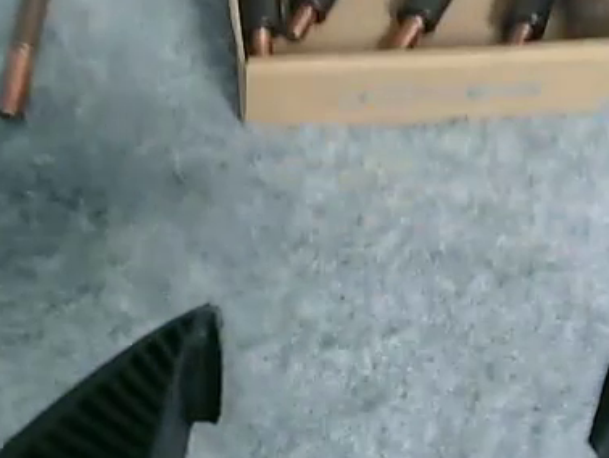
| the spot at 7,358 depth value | 10 in. |
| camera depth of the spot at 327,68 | 10 in. |
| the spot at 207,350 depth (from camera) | 5 in. |
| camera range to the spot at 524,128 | 12 in. |
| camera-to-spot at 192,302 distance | 11 in. |
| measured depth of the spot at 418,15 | 12 in. |
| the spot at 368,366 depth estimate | 11 in. |
